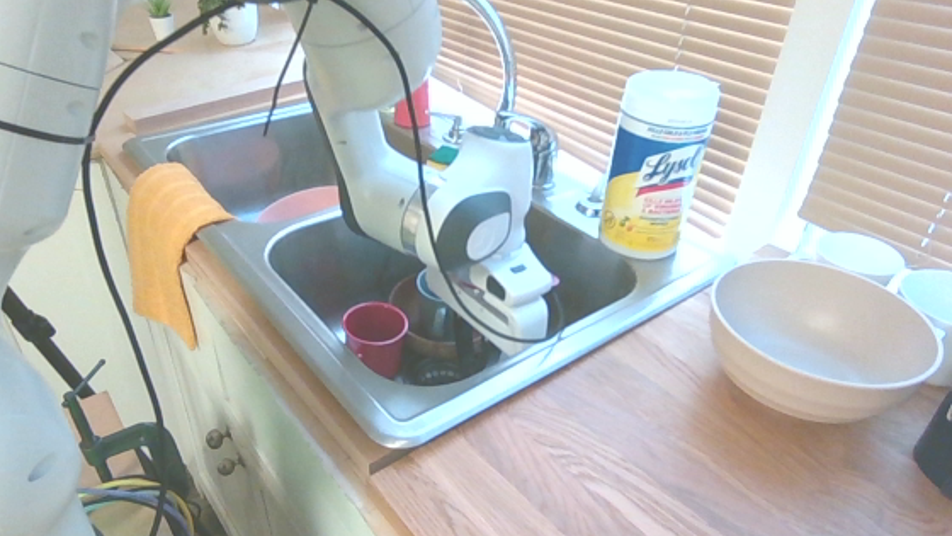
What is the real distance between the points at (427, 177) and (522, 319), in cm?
19.5
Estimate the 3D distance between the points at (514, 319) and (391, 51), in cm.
36.4
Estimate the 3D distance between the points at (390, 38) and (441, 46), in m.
0.05
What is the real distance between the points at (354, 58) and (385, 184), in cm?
21.9
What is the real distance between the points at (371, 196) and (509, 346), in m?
0.24
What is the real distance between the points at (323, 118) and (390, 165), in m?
0.11
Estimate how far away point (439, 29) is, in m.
0.49
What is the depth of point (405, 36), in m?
0.47
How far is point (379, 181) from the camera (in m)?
0.69
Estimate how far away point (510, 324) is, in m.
0.77
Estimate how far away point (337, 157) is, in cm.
66.5
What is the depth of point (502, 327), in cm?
78.7
